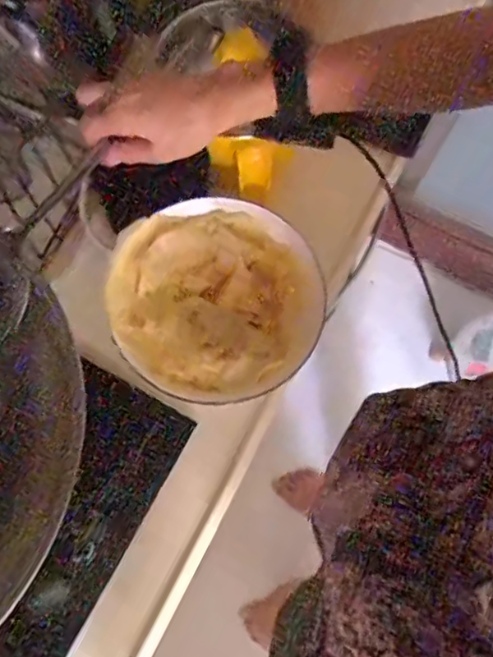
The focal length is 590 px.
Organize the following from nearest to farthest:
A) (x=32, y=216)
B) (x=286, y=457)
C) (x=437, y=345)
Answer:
(x=32, y=216) → (x=437, y=345) → (x=286, y=457)

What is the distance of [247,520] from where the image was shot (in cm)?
136.7

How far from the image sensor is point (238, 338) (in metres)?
0.551

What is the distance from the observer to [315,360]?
131.5 centimetres

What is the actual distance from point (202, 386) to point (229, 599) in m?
0.948

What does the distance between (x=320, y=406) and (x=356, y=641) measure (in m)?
0.873

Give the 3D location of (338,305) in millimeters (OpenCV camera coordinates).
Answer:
(196, -49, 1263)

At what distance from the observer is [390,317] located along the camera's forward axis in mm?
1253

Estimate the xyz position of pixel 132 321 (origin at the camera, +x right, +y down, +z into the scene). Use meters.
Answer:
(-0.105, -0.007, 0.541)

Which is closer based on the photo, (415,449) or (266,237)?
(415,449)

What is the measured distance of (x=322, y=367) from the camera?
132.4 centimetres

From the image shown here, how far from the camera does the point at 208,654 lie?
126.3cm

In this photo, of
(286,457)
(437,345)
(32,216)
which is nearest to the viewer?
(32,216)

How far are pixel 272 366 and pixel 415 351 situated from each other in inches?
32.44

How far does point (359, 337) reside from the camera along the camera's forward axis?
128.4 cm

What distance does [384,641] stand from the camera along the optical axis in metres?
0.456

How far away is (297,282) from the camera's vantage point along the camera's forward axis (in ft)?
1.814

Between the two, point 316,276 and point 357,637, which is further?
point 316,276

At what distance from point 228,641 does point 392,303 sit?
31.30 inches

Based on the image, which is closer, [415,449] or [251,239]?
[415,449]

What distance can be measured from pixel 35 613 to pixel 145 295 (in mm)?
294

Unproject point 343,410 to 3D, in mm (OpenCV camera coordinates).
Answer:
(221, 185, 1354)

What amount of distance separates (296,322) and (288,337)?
0.053 feet
